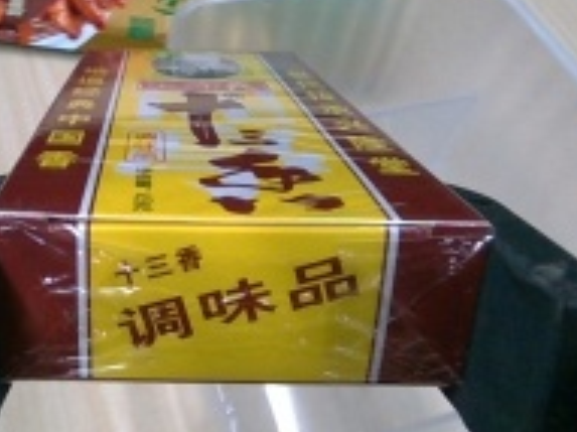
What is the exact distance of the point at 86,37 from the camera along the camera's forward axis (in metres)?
0.312

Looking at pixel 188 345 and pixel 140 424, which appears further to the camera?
pixel 140 424

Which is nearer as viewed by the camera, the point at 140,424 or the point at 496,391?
the point at 496,391

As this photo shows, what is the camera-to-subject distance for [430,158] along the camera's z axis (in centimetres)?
29.9

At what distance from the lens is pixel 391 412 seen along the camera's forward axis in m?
0.260

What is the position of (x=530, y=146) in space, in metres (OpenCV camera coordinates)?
(0.086, -0.026, 0.262)

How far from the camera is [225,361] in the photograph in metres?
0.083

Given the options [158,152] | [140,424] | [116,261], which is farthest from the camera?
[140,424]

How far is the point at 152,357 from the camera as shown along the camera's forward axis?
0.081 meters

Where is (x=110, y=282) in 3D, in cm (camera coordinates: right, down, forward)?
(-2.1, 0.8, 7.7)

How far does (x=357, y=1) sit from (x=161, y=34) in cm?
11.6

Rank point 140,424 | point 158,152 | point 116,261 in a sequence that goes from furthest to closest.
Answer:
point 140,424 > point 158,152 > point 116,261

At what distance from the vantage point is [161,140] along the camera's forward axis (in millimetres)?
107

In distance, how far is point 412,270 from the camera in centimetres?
8.4

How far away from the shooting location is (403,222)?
83mm

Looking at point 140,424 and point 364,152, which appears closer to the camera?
point 364,152

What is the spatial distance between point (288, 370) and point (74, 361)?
0.088 feet

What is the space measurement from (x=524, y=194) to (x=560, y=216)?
0.054ft

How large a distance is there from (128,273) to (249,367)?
0.020 metres

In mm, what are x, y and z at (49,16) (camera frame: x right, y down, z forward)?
(-119, -101, 310)

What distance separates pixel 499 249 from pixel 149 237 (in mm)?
41

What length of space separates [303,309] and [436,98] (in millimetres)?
224

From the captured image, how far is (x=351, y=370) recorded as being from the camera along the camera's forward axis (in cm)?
8.8
